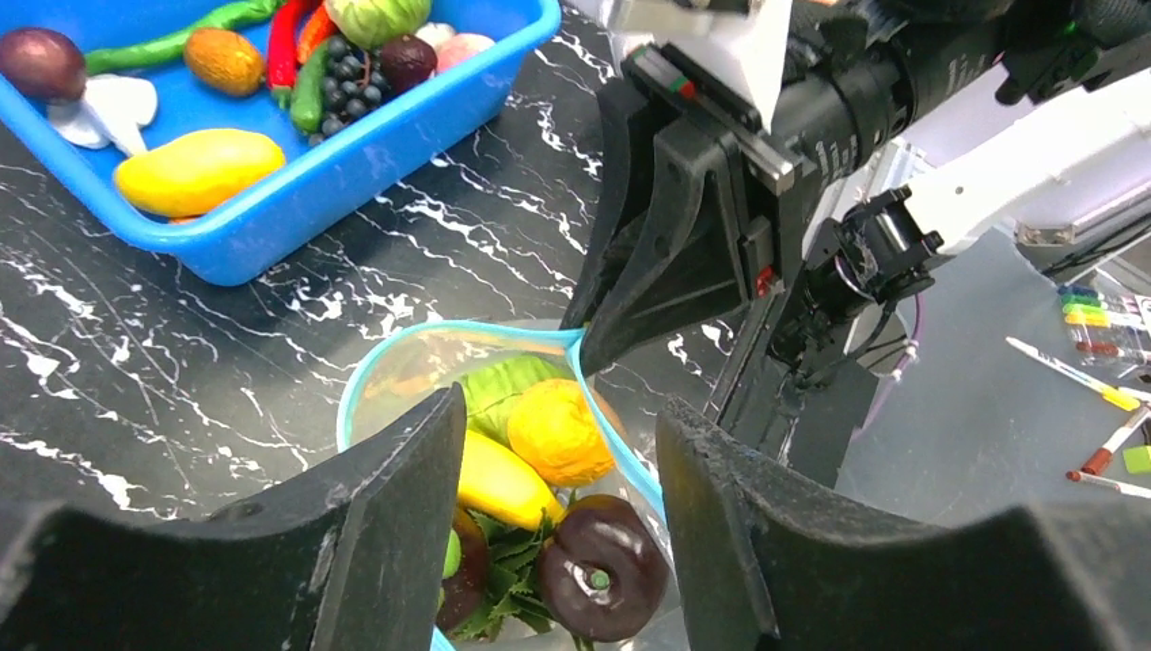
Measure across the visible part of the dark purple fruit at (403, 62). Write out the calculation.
Actual size ≈ 5.1 cm
Edge pixels: (383, 75), (430, 46)
Size in pixels = √((430 − 383)² + (75 − 46)²) = 55 px
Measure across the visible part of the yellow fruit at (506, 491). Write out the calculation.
Actual size ≈ 3.1 cm
Edge pixels: (495, 517), (521, 459)
Size in pixels = √((521 − 495)² + (517 − 459)²) = 64 px
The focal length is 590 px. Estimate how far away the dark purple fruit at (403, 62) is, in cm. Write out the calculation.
Depth = focal length × actual size ÷ size in pixels = 590 × 5.1 ÷ 55 = 54.7 cm
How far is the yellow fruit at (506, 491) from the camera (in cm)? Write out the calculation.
Depth = focal length × actual size ÷ size in pixels = 590 × 3.1 ÷ 64 = 28.6 cm
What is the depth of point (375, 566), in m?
0.087
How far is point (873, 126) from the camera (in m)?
0.208
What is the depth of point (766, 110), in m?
0.177
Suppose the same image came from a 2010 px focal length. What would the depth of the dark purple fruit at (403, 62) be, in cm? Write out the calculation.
Depth = focal length × actual size ÷ size in pixels = 2010 × 5.1 ÷ 55 = 186.4 cm
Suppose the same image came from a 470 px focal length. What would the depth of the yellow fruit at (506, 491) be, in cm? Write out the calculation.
Depth = focal length × actual size ÷ size in pixels = 470 × 3.1 ÷ 64 = 22.8 cm
